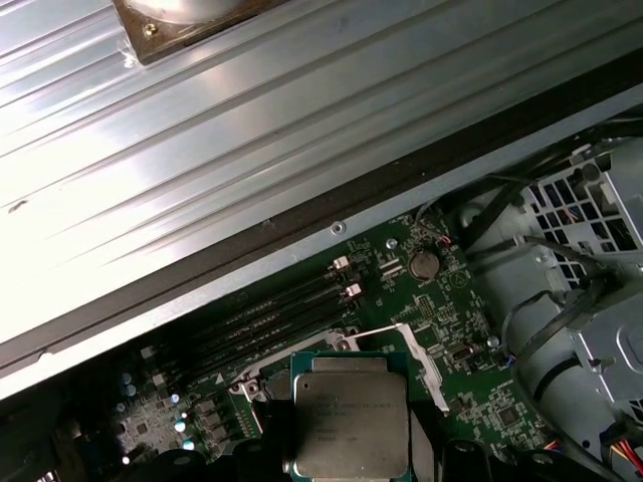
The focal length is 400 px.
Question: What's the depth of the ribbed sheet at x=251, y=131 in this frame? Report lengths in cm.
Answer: 31.0 centimeters

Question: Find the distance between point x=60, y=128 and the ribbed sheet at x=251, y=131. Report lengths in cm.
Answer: 15.5 centimeters

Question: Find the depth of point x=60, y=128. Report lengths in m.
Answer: 0.315 meters

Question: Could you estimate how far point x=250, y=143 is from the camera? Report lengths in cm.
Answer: 31.0 centimeters

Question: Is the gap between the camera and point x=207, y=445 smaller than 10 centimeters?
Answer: no

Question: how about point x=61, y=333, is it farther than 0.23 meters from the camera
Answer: no

